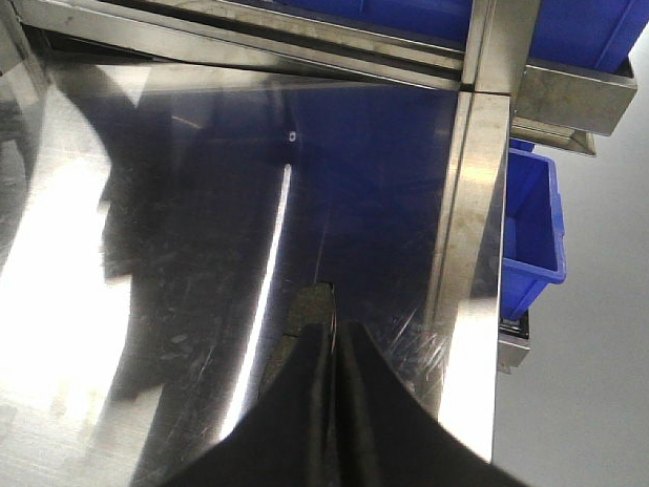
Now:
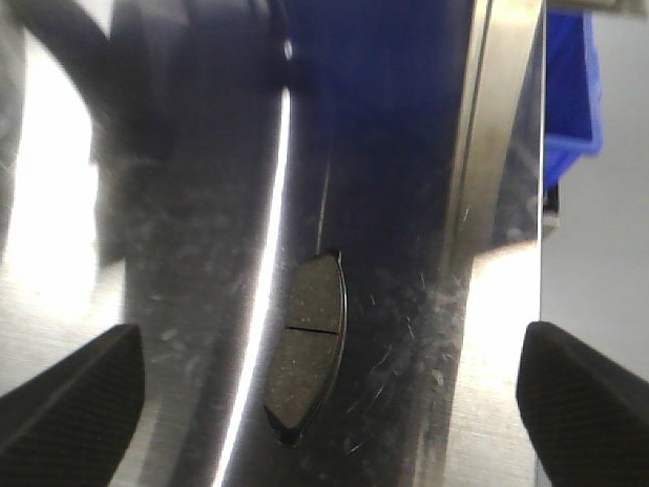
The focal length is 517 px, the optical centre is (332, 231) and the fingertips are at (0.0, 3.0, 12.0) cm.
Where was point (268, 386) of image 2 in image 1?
[263, 381]
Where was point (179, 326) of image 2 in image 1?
[188, 333]
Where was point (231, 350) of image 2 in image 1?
[232, 353]
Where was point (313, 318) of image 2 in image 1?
[308, 328]
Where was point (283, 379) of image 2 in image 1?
[278, 373]
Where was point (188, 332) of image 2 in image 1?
[196, 337]
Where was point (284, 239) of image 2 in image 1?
[285, 272]
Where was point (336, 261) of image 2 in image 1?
[330, 289]
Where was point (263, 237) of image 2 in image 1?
[268, 269]
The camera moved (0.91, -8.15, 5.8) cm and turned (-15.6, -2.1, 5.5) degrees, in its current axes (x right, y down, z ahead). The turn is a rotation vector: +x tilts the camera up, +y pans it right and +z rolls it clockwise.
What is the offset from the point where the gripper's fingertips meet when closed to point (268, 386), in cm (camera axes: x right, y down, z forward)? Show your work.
Same point in image 1: (263, 381)
Lens distortion: small
With the camera's turn undone = (263, 381) rotated by (15.6, 2.1, -5.5) degrees = (292, 241)
Disparity in y = 241 − 386 = -145 px
Pixels from centre = 241 − 231 = 10 px
Depth = (focal length × move down − pixels from centre × move ahead) ÷ disparity = (517 × (-8.15) − 10 × 5.8) ÷ (-145) = (-4213.55 − 58) ÷ (-145) = -4271.55 ÷ (-145) = 29.5 cm
Right of the camera = (x − centre x) × depth ÷ focal length = (268 − 332) × 29.5 ÷ 517 = -3.7 cm
Down from the camera = (y − centre y) × depth ÷ focal length = (386 − 231) × 29.5 ÷ 517 = 8.8 cm
Offset = (right, down, depth) − fingertips = (-3.7, 8.8, 29.5) − (0.0, 3.0, 12.0) = (-3.7, 5.8, 17.5) cm
Would closing now pinch that exact spot? no
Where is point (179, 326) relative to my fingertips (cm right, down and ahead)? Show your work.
Same point in image 1: (188, 333)
Lens distortion: small
With the camera's turn undone = (188, 333) rotated by (15.6, 2.1, -5.5) degrees = (214, 203)
Disparity in y = 203 − 326 = -123 px
Pixels from centre = 203 − 231 = -28 px
Depth = (focal length × move down − pixels from centre × move ahead) ÷ disparity = (517 × (-8.15) − (-28) × 5.8) ÷ (-123) = (-4213.55 − (-162.4)) ÷ (-123) = -4051.15 ÷ (-123) = 32.9 cm
Right of the camera = (x − centre x) × depth ÷ focal length = (179 − 332) × 32.9 ÷ 517 = -9.7 cm
Down from the camera = (y − centre y) × depth ÷ focal length = (326 − 231) × 32.9 ÷ 517 = 6.0 cm
Offset = (right, down, depth) − fingertips = (-9.7, 6.0, 32.9) − (0.0, 3.0, 12.0) = (-9.7, 3.0, 20.9) cm
Would closing now pinch that exact spot? no
